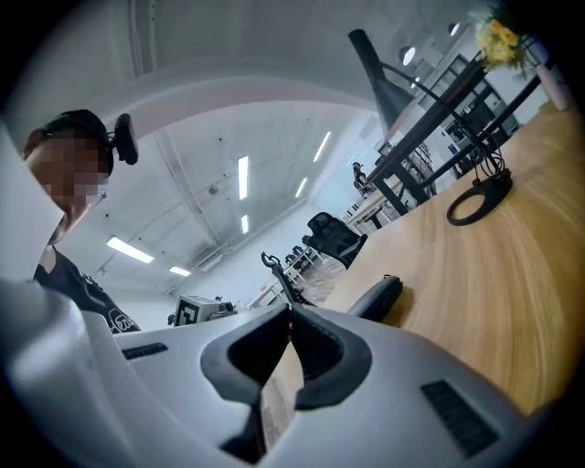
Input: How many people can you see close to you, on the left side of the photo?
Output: There is one person close by on the left.
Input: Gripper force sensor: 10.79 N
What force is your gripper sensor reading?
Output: 10.79 N
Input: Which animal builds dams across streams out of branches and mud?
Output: The beaver
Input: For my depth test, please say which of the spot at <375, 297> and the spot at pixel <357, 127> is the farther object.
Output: the spot at pixel <357, 127>
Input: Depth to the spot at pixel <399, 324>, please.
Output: about 20 cm
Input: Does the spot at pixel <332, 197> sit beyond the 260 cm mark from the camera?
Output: yes
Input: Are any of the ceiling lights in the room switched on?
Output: Yes, they are.
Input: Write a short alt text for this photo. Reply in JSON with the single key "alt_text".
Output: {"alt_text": "Tilted fisheye view past a gripper's dark fingers, showing a wooden tabletop, a person on the left and a bright room with ceiling lights."}
